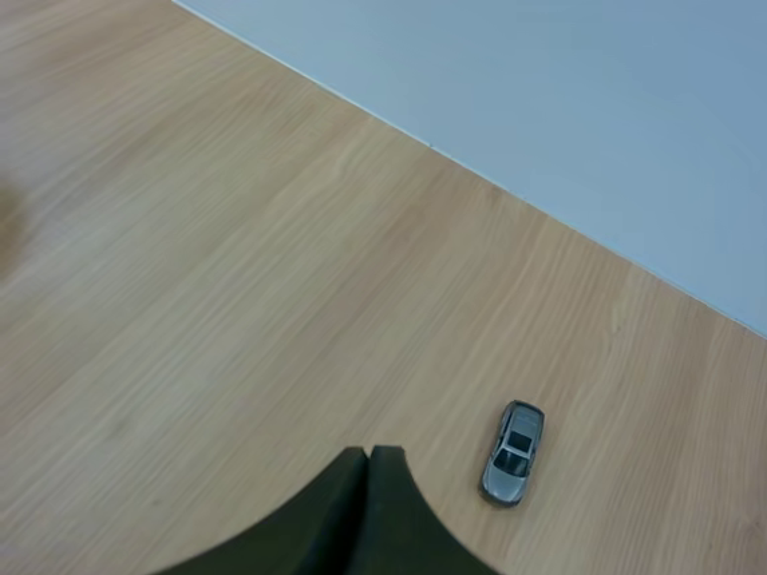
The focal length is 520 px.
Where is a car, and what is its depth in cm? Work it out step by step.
Position in the image: (503, 478)
Edge pixels: (497, 503), (530, 404)
Apparent span = sqrt((530 - 497)**2 + (503 - 404)**2) = 104 px
Actual span ~ 6.5 cm
Distance = focal length * actual span / apparent span = 520 * 6.5 / 104 = 32.5 cm
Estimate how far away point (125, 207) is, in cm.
35.9
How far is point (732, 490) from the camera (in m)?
0.352
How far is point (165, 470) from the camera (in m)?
0.283
